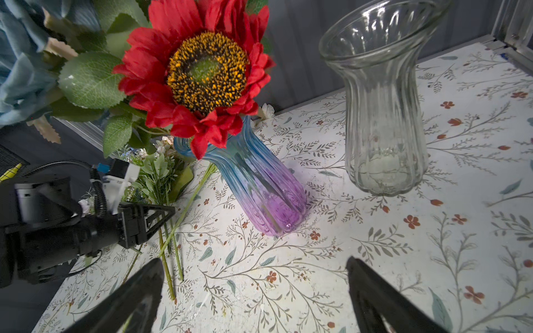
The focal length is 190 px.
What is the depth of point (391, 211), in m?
0.265
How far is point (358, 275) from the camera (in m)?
0.088
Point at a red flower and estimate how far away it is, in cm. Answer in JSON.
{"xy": [476, 296], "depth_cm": 18.7}
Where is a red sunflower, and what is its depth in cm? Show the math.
Position in the image: (197, 63)
Endpoints: (146, 27), (255, 96)
Span in pixels = √((255 - 146)² + (96 - 27)²) = 129 px
Actual span ≈ 7.9 cm
Distance from the camera = focal length · actual span / span in pixels = 190 · 7.9 / 129 = 11.6 cm
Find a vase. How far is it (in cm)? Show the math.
Position in the image: (269, 193)
Endpoints: (236, 199), (282, 164)
Span in pixels = √((282 - 236)² + (199 - 164)²) = 58 px
Actual span ≈ 8.2 cm
Distance from the camera = focal length · actual span / span in pixels = 190 · 8.2 / 58 = 26.9 cm
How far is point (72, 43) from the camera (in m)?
0.147
